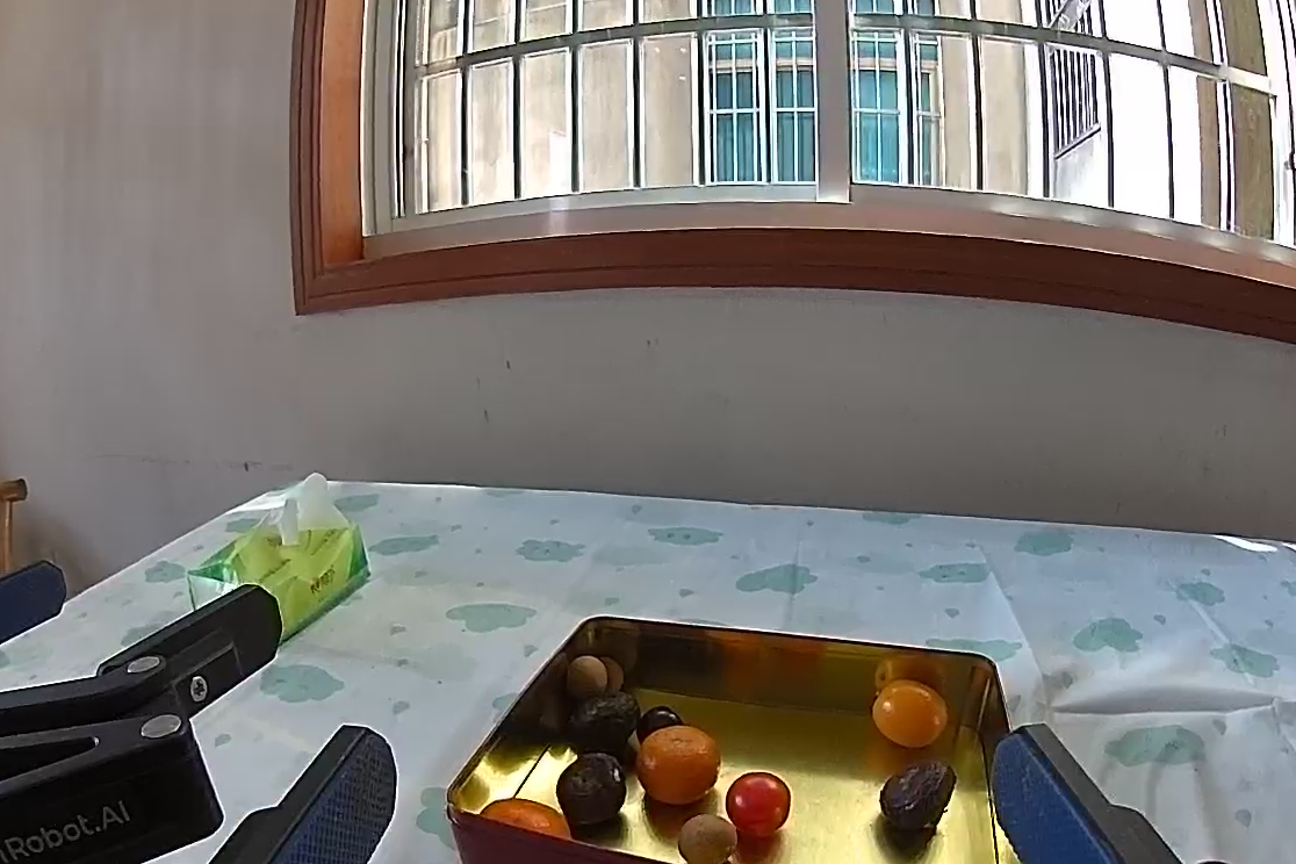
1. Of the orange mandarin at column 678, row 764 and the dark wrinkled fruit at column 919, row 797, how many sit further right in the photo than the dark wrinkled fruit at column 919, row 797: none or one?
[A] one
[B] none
B
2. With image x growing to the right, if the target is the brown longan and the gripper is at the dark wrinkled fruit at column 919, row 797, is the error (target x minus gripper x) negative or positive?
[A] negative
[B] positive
A
